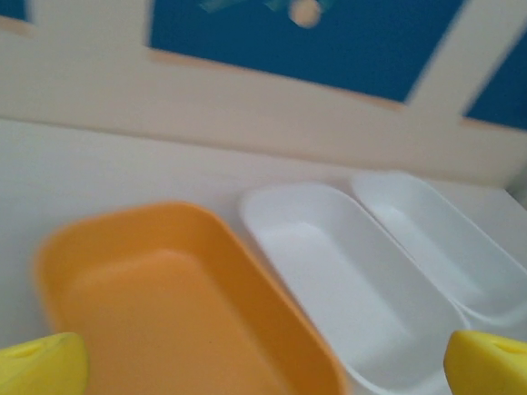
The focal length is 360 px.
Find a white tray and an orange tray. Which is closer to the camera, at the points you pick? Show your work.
White tray: pixel (382, 317), depth ~ 39.7 cm
Orange tray: pixel (201, 349), depth ~ 30.6 cm
Depths: 30.6 < 39.7
Closer to the camera: orange tray
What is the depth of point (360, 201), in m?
0.520
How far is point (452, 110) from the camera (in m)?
0.623
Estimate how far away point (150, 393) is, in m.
0.268
